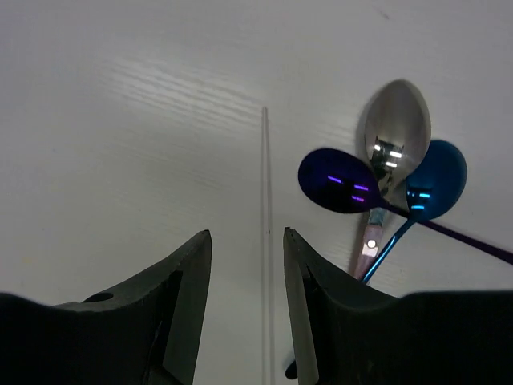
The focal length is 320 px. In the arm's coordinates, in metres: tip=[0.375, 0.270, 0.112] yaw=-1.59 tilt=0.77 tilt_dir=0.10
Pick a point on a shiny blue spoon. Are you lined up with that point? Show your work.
Shiny blue spoon: pixel (435, 186)
Where the gripper would land if lowered vertically: (264, 208)
Gap right in the image ≈ 0.113 m
Gap up in the image ≈ 0.016 m
Image right, in the arm's axes = (cos(yaw), sin(yaw)) = (cos(-1.59), sin(-1.59)) = (-0.019, -1.000)
Image up, in the arm's axes = (-sin(yaw), cos(yaw)) = (1.000, -0.019)
Move = gap right * image right + gap up * image up = 0.113 * (-0.019, -1.000) + 0.016 * (1.000, -0.019) = (0.014, -0.113) m
New position = tip + move = (0.375, 0.270) + (0.014, -0.113) = (0.389, 0.157) m
Distance to move = sqrt(0.014^2 + (-0.113)^2) = 0.114 m
Lined up (within 0.02 m)? 0.114 >= 0.02, so no
